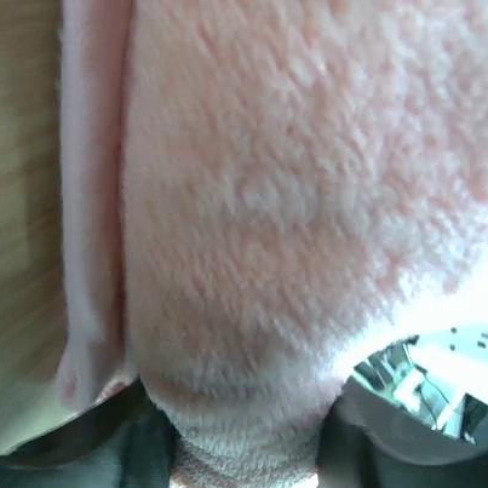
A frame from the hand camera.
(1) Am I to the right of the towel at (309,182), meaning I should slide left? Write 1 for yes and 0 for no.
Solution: 0
